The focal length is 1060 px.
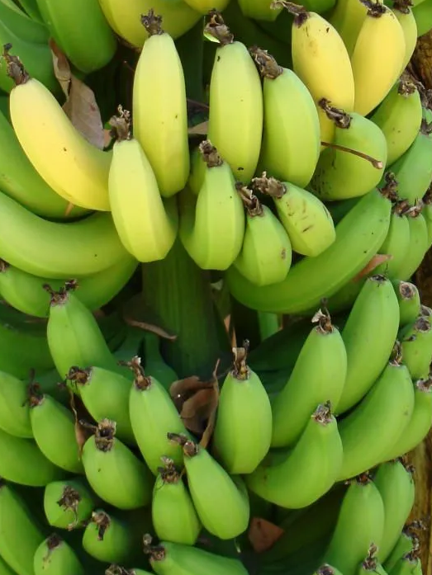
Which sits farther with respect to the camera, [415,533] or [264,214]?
[415,533]

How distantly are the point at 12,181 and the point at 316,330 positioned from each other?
26 centimetres

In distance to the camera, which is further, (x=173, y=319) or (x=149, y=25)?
(x=173, y=319)

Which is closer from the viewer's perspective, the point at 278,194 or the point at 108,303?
the point at 278,194

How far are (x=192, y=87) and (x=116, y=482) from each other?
33 centimetres

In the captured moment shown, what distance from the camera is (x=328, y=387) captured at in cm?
82

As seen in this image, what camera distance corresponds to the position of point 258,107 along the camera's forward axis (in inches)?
29.4

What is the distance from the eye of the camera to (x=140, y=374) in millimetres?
766

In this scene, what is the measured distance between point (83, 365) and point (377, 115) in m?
0.34

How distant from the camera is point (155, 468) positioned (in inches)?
31.3

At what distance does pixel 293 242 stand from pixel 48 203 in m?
0.19

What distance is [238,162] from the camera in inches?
30.0

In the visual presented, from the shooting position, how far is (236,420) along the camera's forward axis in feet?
2.61

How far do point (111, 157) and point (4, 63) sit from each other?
0.12 metres

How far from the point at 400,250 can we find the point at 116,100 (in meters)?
0.27

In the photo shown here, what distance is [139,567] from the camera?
0.84 metres

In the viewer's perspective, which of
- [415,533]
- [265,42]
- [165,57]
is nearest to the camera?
[165,57]

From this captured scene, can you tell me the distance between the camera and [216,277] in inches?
36.8

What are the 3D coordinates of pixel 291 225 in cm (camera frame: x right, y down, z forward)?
(6, -5, 78)

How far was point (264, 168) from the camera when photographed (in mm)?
798

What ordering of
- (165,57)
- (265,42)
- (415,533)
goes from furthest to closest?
(415,533) → (265,42) → (165,57)

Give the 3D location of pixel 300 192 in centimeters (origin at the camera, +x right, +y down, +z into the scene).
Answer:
(6, -7, 77)

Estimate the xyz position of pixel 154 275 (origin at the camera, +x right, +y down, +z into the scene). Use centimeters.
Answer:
(-5, -1, 89)
